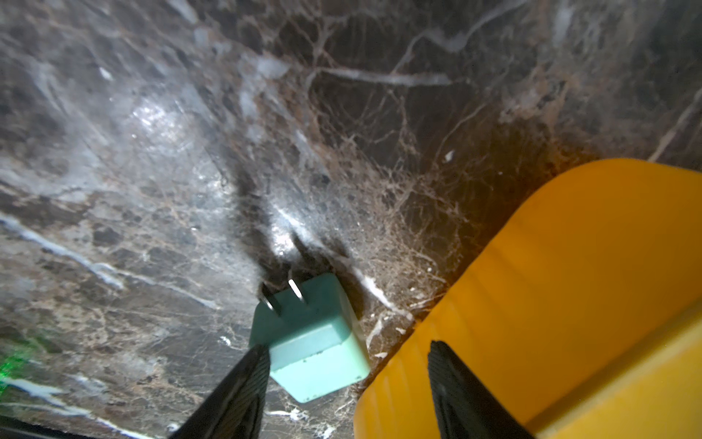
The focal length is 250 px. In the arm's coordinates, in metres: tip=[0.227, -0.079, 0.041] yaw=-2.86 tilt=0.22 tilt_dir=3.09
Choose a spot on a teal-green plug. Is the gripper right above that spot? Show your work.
Teal-green plug: pixel (308, 328)
Where the gripper would land: (343, 342)
Gap right in the image ≈ -0.013 m
Gap up in the image ≈ 0.009 m
Image right, in the arm's axes = (cos(yaw), sin(yaw)) = (cos(-2.86), sin(-2.86)) = (-0.961, -0.278)
Image up, in the arm's axes = (-sin(yaw), cos(yaw)) = (0.278, -0.961)
Move = gap right · image right + gap up · image up = -0.013 · (-0.961, -0.278) + 0.009 · (0.278, -0.961) = (0.015, -0.005) m
Goal = tip + move = (0.227, -0.079) + (0.015, -0.005) = (0.242, -0.084) m
Distance to move = √(0.015² + (-0.005)²) = 0.016 m
Lined up (within 0.02 m)? 0.016 < 0.02, so yes
